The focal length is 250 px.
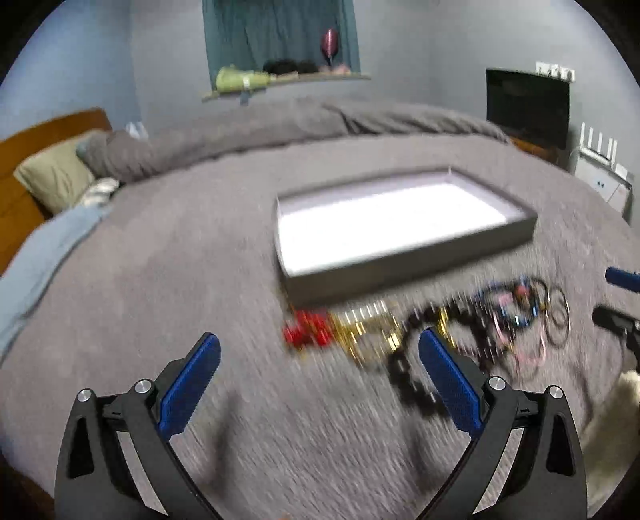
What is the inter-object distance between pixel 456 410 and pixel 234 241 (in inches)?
11.66

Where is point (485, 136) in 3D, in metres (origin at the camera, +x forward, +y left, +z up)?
(0.775, -0.708, 0.550)

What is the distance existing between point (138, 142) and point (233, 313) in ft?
3.65

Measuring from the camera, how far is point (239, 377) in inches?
6.00

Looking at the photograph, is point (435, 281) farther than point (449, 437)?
Yes

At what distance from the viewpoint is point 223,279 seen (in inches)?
9.50

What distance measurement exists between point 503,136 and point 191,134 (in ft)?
4.42

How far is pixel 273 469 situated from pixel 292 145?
82.3 centimetres

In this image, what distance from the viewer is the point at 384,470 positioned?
0.327 feet

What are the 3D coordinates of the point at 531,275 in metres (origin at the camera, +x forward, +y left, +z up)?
(0.178, -0.210, -0.011)

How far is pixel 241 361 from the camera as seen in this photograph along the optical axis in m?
0.16

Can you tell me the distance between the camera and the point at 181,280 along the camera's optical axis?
0.25 metres

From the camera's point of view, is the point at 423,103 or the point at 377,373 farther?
the point at 423,103

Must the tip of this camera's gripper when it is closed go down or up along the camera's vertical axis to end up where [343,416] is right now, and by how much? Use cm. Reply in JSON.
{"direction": "down", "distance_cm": 5.4}

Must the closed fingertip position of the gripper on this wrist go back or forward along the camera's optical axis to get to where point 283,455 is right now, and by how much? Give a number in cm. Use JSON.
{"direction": "back", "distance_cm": 2.1}

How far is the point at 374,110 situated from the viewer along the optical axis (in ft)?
2.49

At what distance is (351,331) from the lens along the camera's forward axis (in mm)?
168

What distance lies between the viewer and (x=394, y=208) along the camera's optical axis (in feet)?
1.05

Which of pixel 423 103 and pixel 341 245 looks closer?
pixel 341 245

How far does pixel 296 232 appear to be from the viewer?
30.4cm

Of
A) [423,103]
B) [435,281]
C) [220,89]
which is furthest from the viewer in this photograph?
[423,103]

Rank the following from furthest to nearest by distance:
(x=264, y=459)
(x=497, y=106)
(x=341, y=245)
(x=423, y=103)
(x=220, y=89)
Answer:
(x=423, y=103)
(x=220, y=89)
(x=497, y=106)
(x=341, y=245)
(x=264, y=459)

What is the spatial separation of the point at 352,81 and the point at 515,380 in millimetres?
2598

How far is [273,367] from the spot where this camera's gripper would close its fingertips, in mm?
53

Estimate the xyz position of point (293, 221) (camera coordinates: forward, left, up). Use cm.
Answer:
(32.7, 3.6, 5.8)

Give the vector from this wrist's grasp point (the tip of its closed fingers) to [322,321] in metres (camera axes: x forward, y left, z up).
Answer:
(0.038, -0.002, -0.005)

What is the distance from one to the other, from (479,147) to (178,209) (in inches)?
34.18
